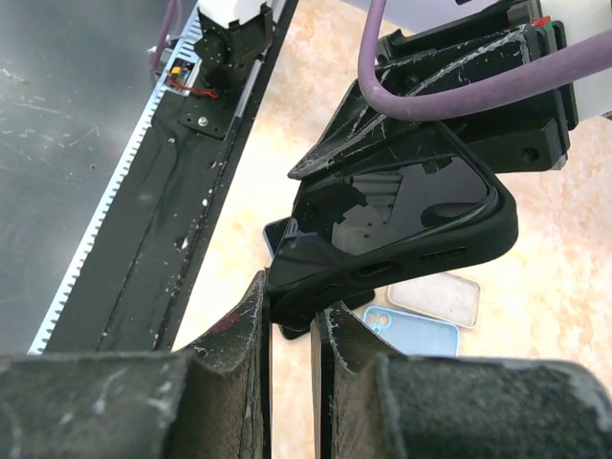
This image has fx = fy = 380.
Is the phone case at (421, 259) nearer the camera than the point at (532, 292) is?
Yes.
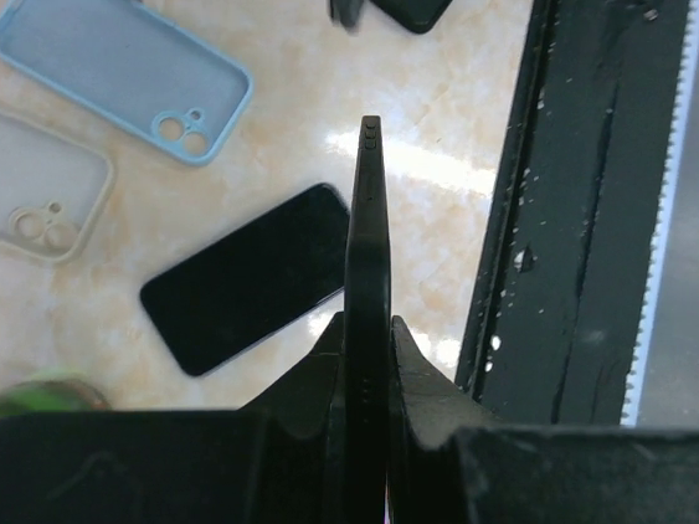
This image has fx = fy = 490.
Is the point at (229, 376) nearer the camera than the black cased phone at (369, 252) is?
No.
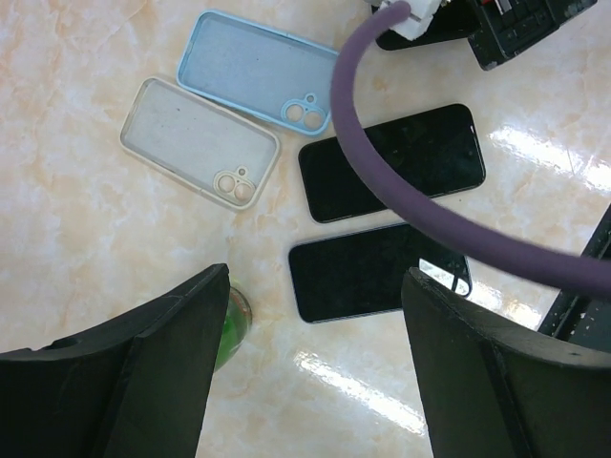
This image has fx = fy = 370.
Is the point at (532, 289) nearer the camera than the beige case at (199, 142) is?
Yes.
